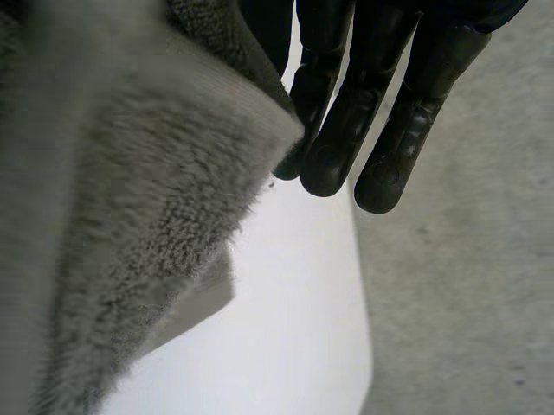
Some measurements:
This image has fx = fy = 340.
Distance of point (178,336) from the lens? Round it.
8 inches
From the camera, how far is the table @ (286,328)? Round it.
12 inches
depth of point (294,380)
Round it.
13 inches
